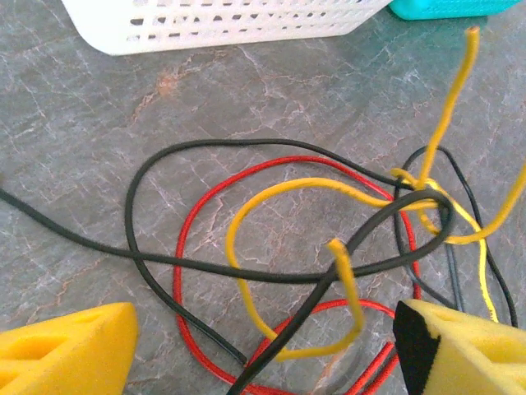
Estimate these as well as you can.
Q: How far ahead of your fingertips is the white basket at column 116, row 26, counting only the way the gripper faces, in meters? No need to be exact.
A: 0.09 meters
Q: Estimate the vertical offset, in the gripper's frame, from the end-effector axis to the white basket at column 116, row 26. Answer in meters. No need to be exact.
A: up 0.08 meters
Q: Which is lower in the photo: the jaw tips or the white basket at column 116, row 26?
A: the jaw tips
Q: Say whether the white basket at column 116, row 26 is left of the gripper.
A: yes
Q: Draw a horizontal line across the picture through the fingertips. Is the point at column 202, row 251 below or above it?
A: above
